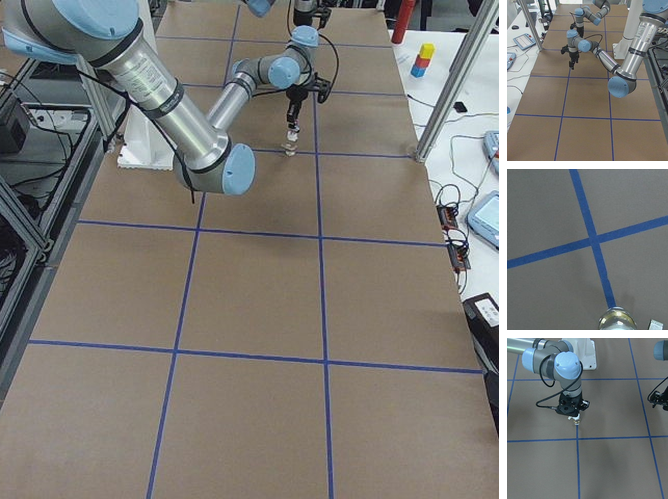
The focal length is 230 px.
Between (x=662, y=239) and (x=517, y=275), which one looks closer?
(x=662, y=239)

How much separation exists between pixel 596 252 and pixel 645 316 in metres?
0.097

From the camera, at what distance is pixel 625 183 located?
27.5 cm

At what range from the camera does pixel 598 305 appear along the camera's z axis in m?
0.280

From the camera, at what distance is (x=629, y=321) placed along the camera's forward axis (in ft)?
0.774

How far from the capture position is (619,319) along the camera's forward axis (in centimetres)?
22.9

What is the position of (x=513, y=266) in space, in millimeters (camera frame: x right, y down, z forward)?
(-90, 21, 292)

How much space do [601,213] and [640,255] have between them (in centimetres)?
6.9

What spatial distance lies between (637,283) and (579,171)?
0.151 metres

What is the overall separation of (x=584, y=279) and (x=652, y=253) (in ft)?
0.282

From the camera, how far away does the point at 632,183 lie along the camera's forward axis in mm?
274

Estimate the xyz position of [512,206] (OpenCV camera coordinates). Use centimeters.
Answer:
(-9.1, -5.2, 29.1)

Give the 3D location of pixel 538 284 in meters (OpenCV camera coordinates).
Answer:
(-0.059, 0.043, 0.289)

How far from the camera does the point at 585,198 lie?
0.281 metres

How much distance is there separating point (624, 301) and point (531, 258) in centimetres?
12.4

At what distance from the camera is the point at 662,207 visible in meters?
0.270

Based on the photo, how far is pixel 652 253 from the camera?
0.272m

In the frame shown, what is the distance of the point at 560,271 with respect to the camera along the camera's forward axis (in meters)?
0.285

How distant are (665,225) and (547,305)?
0.564ft

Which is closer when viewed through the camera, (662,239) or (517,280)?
(662,239)

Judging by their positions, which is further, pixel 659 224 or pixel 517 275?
pixel 517 275
